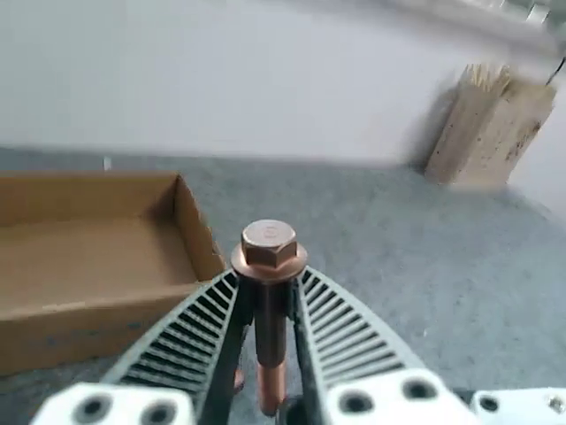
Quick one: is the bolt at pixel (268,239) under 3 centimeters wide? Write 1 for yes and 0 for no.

1

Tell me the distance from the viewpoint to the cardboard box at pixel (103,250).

Approx. 0.338 meters.

